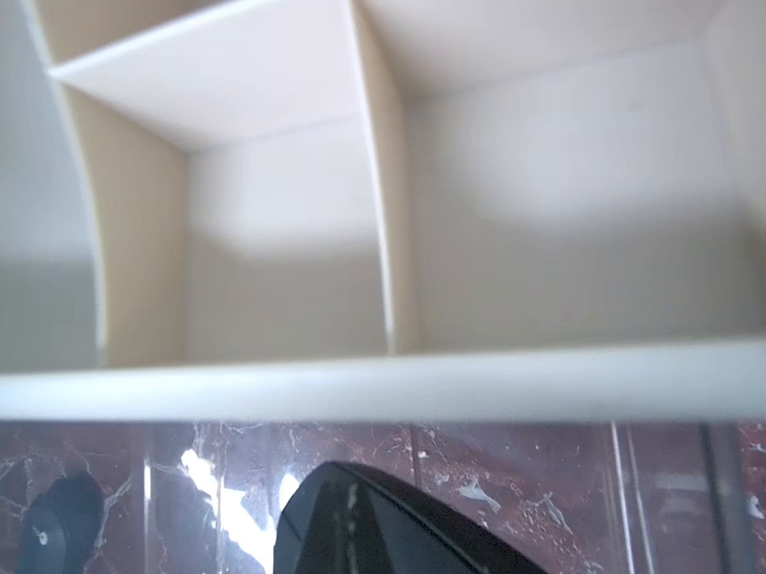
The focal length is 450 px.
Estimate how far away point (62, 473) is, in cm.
40.1
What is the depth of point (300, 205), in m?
0.094
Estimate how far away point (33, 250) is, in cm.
11.8
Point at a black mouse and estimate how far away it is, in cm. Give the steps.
Pixel: (65, 514)
Edges: (22, 530), (91, 552)
Size in the image = sqrt((91 - 22)^2 + (552 - 530)^2) = 72 px
Actual size: about 5.9 cm
Distance = focal length * actual size / size in the image = 450 * 5.9 / 72 = 36.9 cm
